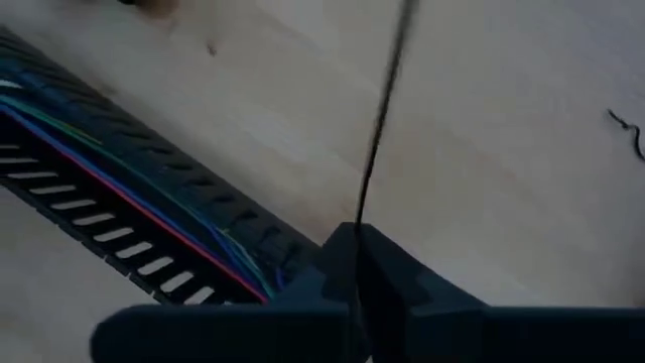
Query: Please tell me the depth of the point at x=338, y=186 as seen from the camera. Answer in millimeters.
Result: 181 mm
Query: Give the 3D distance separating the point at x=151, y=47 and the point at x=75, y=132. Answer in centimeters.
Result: 7.1 cm
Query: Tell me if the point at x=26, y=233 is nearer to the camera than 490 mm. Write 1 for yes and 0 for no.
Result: 1
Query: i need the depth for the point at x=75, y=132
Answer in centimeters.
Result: 15.2 cm
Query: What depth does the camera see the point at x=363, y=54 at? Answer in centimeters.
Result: 17.6 cm
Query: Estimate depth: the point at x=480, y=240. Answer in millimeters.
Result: 171 mm
